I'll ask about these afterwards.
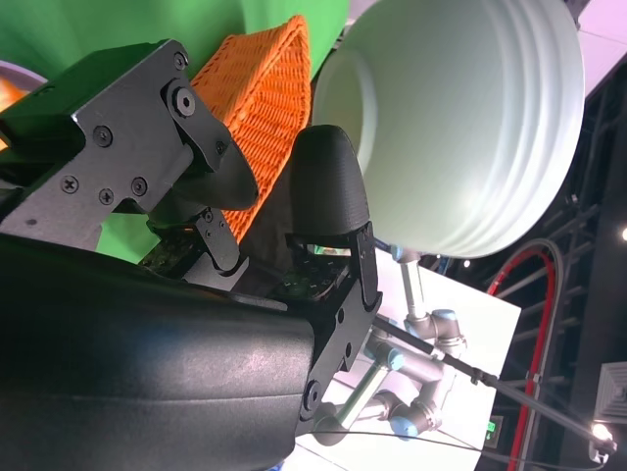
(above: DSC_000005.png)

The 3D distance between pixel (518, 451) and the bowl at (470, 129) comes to 13 feet.
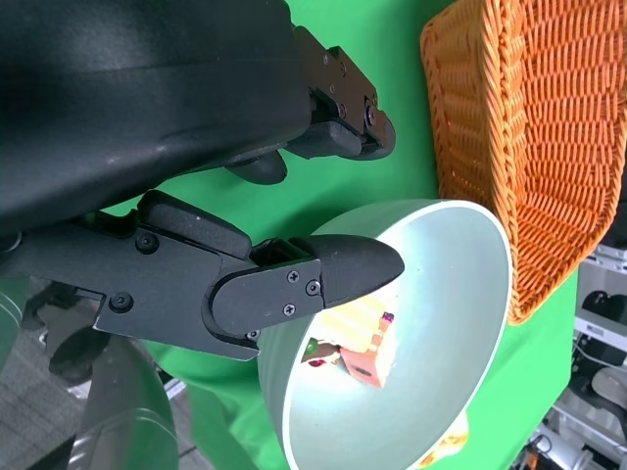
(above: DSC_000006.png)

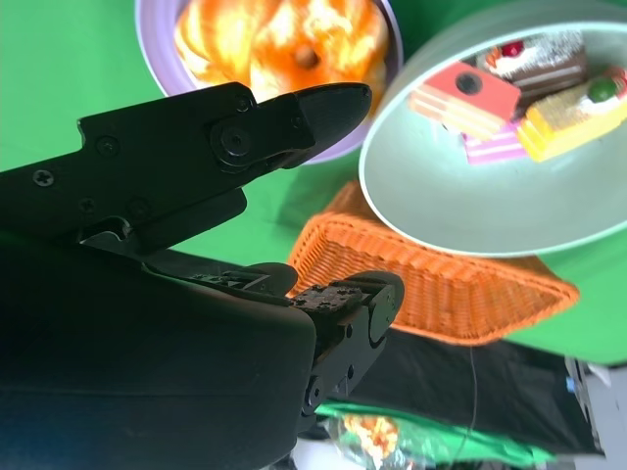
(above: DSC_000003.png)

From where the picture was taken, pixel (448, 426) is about 3 feet away.
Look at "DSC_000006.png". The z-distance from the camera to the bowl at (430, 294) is 1 foot.
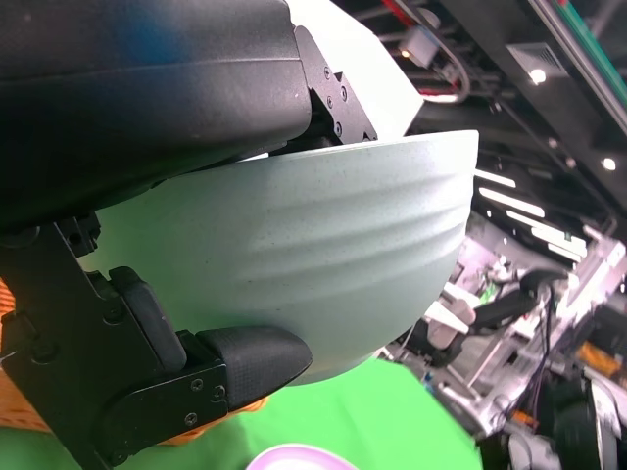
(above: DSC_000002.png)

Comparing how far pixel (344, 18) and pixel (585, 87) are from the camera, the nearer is pixel (344, 18).
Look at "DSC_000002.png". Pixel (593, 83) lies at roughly 12 feet from the camera.
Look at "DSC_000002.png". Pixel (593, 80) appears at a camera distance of 11 feet.
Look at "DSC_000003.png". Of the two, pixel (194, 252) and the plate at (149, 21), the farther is pixel (194, 252).
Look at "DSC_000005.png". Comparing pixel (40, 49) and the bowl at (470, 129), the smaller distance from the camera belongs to the bowl at (470, 129).
